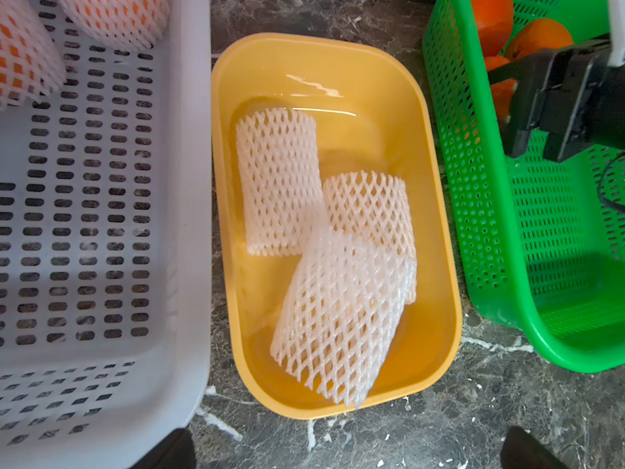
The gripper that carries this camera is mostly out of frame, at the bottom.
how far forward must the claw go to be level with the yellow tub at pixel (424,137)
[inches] The gripper's remaining advance to be level with the yellow tub at pixel (424,137) is 8.1 inches.
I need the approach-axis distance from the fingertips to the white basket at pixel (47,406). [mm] The gripper's remaining advance to be level with the white basket at pixel (47,406) is 49 millimetres.
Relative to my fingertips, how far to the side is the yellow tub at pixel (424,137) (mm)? Lining my fingers up with the yellow tub at pixel (424,137) takes a sideways move of 64 millimetres to the right.
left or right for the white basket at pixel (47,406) With respect to the fingers, the white basket at pixel (47,406) is located on the left.
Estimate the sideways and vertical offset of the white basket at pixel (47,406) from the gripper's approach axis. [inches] To line the gripper up with the white basket at pixel (47,406) in its own frame, it should move 5.8 inches to the left and 1.7 inches down.
